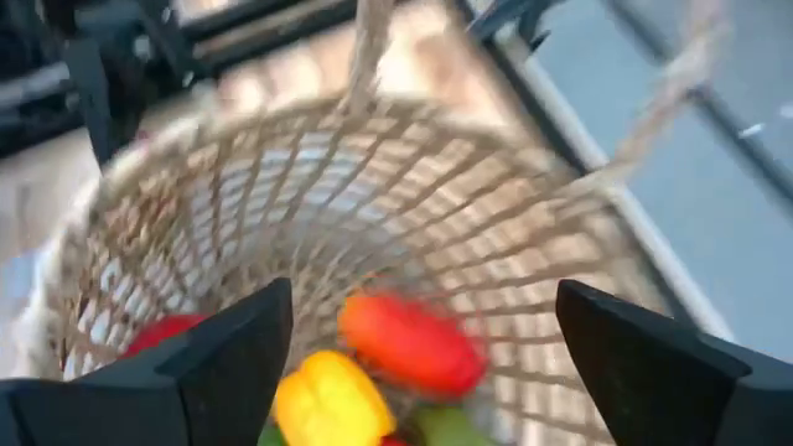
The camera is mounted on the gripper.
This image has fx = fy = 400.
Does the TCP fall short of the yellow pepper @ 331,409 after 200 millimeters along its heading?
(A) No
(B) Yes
A
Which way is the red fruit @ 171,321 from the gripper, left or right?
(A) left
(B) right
A
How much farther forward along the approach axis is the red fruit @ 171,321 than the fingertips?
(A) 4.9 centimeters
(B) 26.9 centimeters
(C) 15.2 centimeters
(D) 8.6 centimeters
C
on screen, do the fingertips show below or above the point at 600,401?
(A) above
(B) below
A
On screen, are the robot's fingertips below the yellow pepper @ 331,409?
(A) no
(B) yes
A
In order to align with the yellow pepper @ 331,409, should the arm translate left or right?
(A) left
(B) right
A
